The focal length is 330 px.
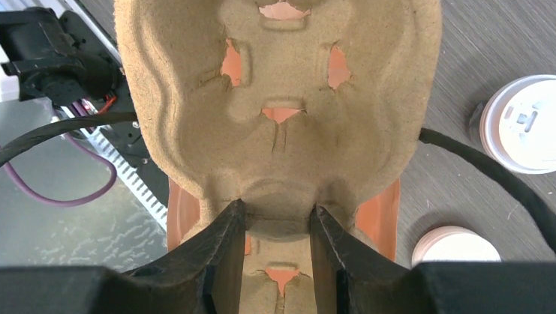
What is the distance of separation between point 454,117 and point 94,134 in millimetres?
494

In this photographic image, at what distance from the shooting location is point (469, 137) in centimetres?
38.4

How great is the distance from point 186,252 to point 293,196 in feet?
0.207

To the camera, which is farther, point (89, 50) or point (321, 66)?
point (89, 50)

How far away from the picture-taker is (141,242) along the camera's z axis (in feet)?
1.605

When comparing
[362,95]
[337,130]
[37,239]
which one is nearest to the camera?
[362,95]

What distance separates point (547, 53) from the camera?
360mm

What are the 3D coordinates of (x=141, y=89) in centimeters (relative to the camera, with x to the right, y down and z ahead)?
(-4.8, -2.4, 11.6)

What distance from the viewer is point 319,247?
0.113m

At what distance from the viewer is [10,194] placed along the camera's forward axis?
0.531 metres

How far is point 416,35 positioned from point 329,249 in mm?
71

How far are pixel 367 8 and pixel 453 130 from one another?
0.325 metres

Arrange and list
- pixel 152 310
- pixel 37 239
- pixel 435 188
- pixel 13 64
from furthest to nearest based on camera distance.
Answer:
pixel 37 239 → pixel 435 188 → pixel 13 64 → pixel 152 310

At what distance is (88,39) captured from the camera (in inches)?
18.24

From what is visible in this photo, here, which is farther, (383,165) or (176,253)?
(383,165)

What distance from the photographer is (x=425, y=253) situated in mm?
372

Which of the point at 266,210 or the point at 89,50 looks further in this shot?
the point at 89,50

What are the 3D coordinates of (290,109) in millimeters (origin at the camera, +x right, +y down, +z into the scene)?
(6, -23, 161)

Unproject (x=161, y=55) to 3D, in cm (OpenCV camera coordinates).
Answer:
(-4.0, -3.5, 11.2)

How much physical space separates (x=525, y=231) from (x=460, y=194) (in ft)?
0.294

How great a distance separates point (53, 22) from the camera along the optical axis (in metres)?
0.360

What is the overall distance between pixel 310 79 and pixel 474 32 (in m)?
0.323

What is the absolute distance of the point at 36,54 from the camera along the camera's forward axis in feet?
1.102
